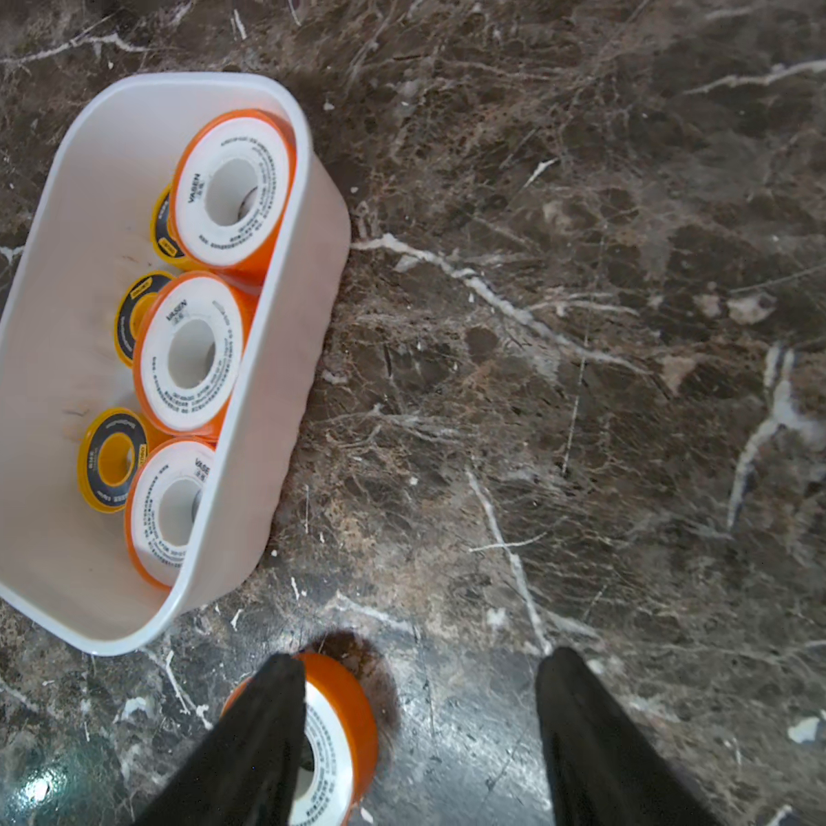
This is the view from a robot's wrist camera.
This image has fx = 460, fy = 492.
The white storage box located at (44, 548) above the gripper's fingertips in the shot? Yes.
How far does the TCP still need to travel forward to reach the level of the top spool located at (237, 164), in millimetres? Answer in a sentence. The remaining forward travel before the fingers are even with the top spool located at (237, 164) is 185 mm.
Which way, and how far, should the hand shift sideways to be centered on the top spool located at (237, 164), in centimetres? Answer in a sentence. Lining my fingers up with the top spool located at (237, 164) takes a sideways move of 9.0 cm left.
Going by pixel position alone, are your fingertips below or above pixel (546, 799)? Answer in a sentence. In the picture, the fingertips are above pixel (546, 799).
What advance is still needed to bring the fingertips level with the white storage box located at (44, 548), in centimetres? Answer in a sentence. The remaining forward travel before the fingers are even with the white storage box located at (44, 548) is 12.4 cm.
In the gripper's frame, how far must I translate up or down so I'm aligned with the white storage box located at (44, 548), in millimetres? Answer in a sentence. The up/down offset of the white storage box located at (44, 548) from the tool axis, in the gripper frame, is 83 mm down.
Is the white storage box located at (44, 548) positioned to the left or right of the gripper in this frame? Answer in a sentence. From the hand's current position, the white storage box located at (44, 548) is to the left.
